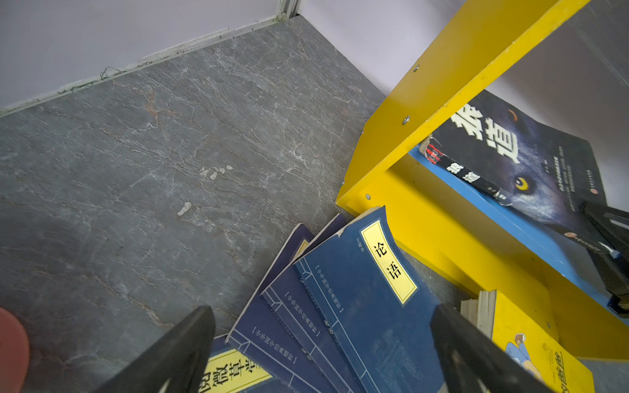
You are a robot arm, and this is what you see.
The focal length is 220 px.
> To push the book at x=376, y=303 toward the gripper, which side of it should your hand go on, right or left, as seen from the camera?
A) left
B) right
B)
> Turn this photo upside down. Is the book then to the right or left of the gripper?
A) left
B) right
A)
